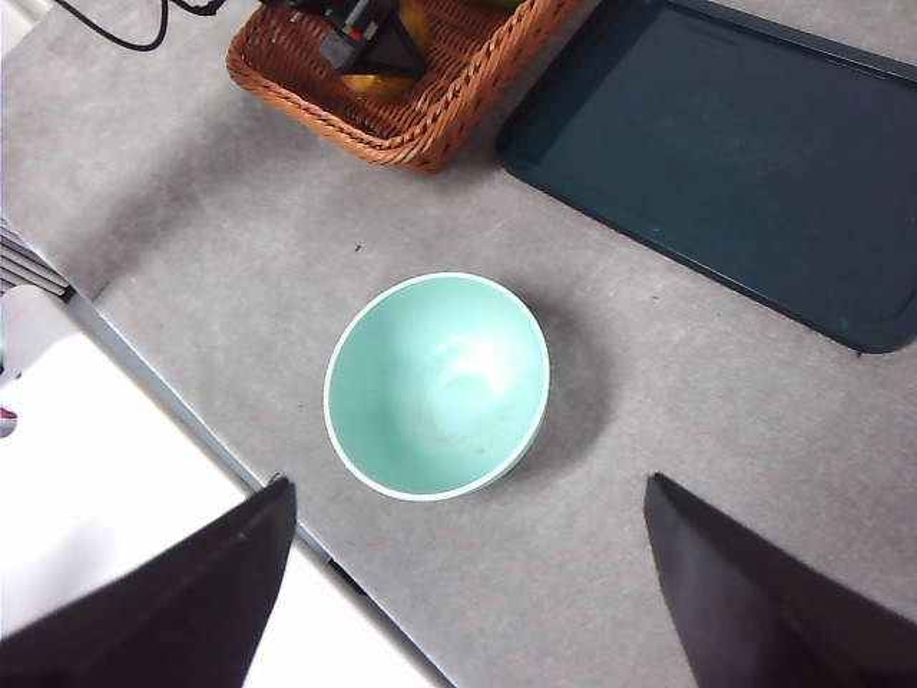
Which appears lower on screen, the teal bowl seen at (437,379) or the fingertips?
the fingertips

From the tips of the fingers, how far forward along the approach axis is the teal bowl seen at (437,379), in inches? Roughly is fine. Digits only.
10

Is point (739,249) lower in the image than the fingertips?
no

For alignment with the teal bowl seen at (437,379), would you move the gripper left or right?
left

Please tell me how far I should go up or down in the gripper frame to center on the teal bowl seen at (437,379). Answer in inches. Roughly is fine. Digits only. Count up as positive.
-3

